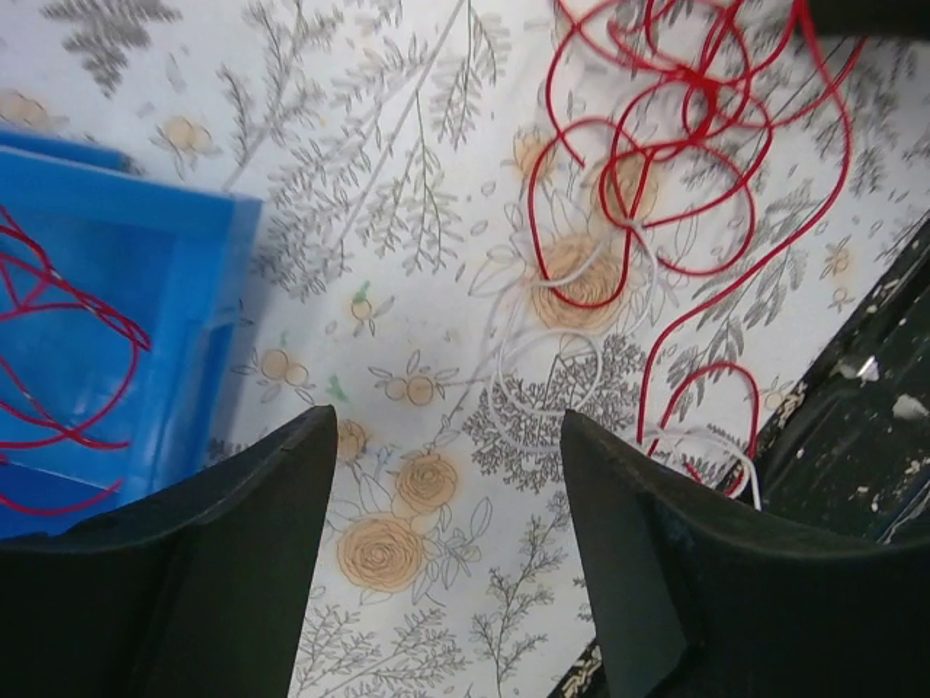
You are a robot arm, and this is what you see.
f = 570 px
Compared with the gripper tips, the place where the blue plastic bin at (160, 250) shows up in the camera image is higher.
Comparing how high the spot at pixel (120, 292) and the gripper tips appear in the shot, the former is higher.
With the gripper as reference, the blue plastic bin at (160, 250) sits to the left.
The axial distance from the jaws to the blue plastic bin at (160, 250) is 0.089 m.
